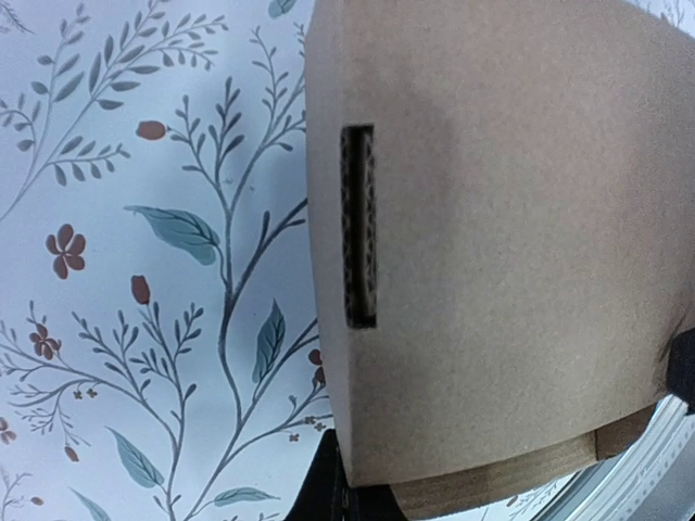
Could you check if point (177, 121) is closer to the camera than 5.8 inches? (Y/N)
Y
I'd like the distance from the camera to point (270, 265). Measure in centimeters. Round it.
That's 11 centimeters.
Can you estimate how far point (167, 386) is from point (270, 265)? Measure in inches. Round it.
I get 2 inches.
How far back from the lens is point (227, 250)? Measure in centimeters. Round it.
Its depth is about 11 centimeters.
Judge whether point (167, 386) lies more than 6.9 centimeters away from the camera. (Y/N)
Y
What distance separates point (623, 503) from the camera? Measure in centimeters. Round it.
I'd say 20 centimeters.
